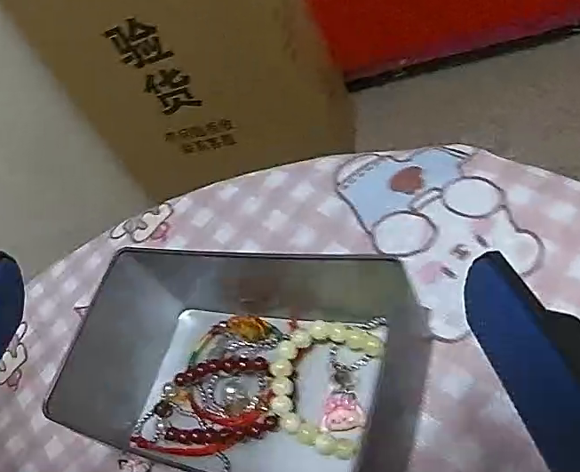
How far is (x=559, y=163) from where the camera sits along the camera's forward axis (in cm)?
105.8

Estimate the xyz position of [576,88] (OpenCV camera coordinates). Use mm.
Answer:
(680, -307, 1135)

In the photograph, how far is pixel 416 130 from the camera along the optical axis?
127.4 cm

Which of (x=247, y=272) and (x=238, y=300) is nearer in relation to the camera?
(x=247, y=272)

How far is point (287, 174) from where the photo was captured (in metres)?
0.345

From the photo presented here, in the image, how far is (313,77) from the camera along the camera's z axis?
1.073 meters

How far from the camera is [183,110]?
1028mm

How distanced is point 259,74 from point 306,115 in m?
0.132

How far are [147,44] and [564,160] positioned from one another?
2.857 feet

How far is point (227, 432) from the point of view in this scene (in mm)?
256

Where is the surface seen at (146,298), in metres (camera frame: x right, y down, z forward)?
(-0.074, 0.034, 0.280)

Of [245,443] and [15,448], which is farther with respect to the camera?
[15,448]

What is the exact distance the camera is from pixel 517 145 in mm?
1134

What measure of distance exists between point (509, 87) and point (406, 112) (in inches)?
10.50

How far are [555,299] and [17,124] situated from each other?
0.949 metres

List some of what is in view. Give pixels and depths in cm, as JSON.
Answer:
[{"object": "tin", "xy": [112, 351], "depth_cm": 25.9}, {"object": "cardboard box", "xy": [174, 4], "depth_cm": 83.2}, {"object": "small pink charm", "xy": [340, 413], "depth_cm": 23.9}]

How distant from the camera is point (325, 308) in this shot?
255mm

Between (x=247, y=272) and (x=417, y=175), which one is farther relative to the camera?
(x=417, y=175)
